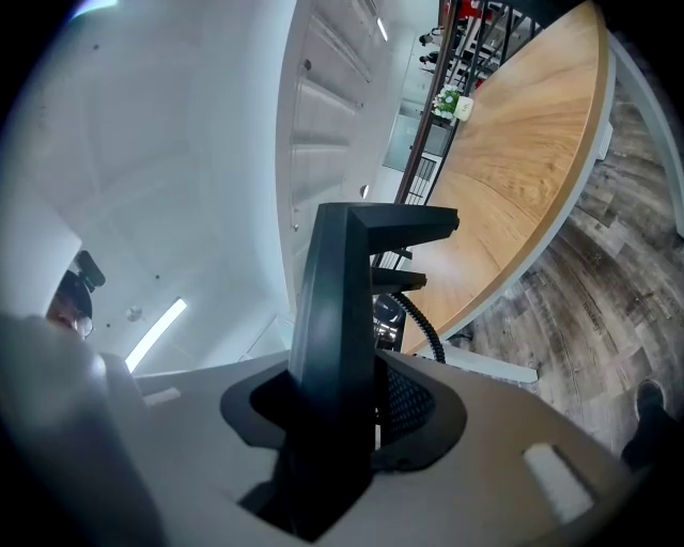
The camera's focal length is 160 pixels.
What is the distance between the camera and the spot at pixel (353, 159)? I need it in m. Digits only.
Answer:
5.60
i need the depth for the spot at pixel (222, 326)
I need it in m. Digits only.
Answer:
2.76
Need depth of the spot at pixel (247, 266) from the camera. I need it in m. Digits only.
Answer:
2.89
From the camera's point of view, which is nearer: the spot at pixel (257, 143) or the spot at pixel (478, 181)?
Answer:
spot at pixel (478, 181)
